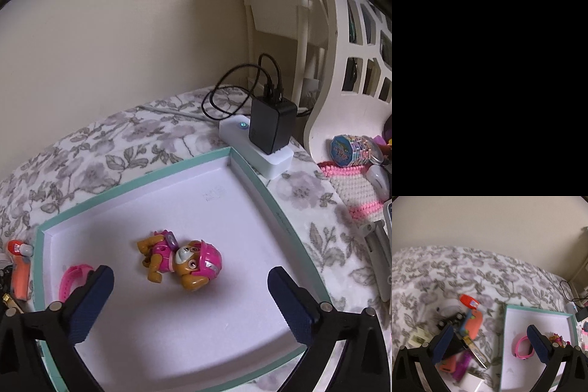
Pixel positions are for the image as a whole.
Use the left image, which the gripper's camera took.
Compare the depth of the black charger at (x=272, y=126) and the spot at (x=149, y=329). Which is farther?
black charger at (x=272, y=126)
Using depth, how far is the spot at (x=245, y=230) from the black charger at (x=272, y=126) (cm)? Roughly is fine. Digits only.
12
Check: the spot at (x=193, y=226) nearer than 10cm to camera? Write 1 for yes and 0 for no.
0
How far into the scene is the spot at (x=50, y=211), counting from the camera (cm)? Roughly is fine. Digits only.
24
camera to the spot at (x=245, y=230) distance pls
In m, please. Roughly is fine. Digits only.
0.19
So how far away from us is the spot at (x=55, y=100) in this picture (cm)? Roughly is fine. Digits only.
32
